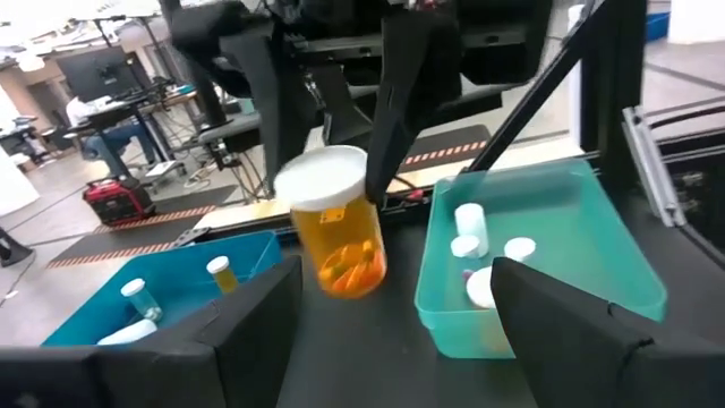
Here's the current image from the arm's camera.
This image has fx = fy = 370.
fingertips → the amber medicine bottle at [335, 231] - 5cm
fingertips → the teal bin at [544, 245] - 38cm
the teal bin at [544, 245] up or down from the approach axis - down
